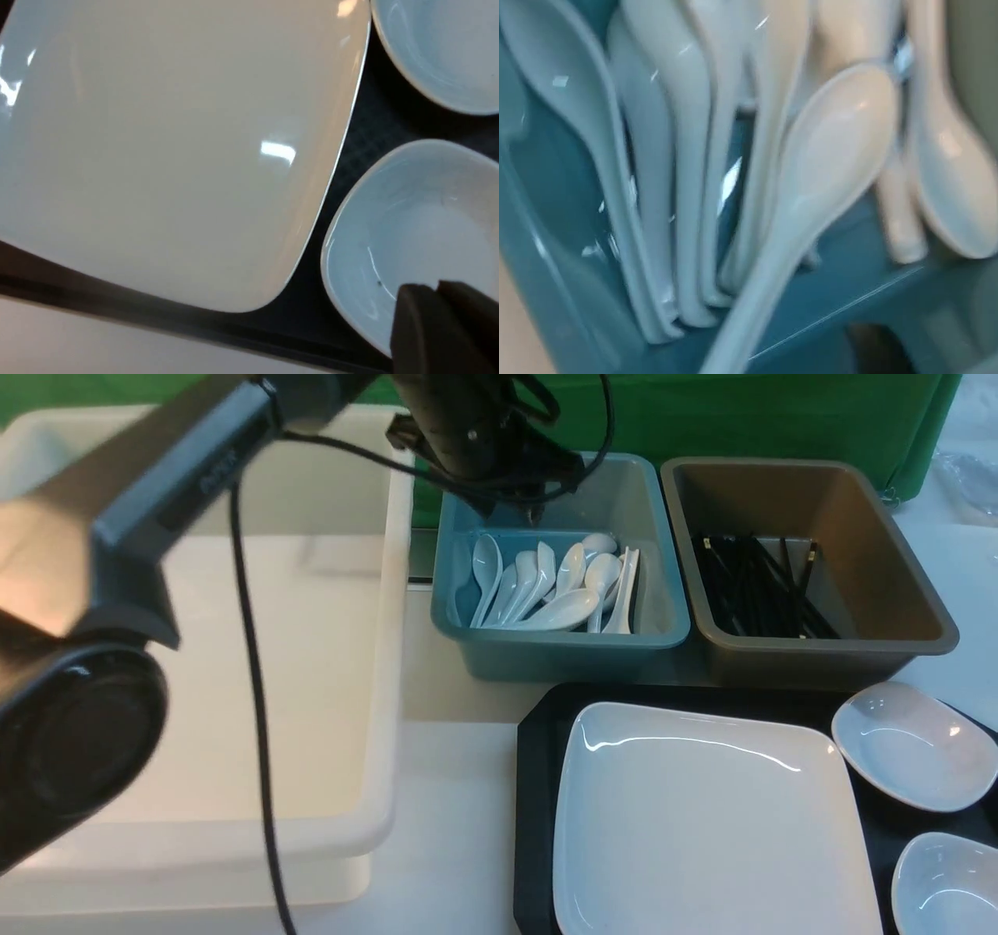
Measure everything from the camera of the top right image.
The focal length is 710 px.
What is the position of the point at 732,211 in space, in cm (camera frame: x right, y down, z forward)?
(-0.7, 1.0, 29.0)

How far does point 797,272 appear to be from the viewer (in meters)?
0.299

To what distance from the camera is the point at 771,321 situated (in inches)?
11.64

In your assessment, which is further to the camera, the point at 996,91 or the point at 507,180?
the point at 996,91

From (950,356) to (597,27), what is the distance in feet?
0.603

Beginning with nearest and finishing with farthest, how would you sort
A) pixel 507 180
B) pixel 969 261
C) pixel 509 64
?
1. pixel 507 180
2. pixel 509 64
3. pixel 969 261

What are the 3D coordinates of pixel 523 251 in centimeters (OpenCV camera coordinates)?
(-6.3, 1.8, 19.6)

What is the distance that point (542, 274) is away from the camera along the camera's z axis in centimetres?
19.6

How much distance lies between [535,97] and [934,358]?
176mm

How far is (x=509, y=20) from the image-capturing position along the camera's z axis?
270 mm

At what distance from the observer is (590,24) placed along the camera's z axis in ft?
0.949

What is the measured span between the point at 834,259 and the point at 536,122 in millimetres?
134

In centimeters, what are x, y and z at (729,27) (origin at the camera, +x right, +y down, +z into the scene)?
(-0.7, -6.1, 27.3)

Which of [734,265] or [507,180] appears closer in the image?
[507,180]

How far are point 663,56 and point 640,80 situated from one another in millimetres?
14

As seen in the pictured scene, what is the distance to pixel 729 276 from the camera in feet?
0.923

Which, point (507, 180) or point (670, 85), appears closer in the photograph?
point (507, 180)

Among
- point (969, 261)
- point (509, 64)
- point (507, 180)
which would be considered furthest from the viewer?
point (969, 261)

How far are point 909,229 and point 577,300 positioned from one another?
0.156 metres

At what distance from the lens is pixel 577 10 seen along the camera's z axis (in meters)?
0.290

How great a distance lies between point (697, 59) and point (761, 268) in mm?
83

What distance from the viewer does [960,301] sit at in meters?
0.282

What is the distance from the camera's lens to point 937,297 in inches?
11.52
